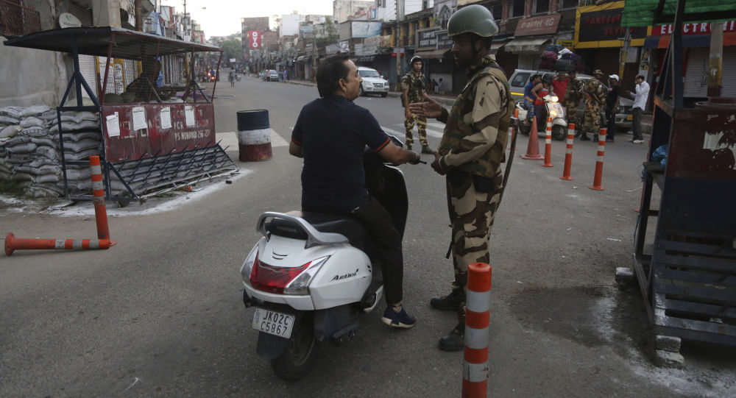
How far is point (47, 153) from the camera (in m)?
7.449
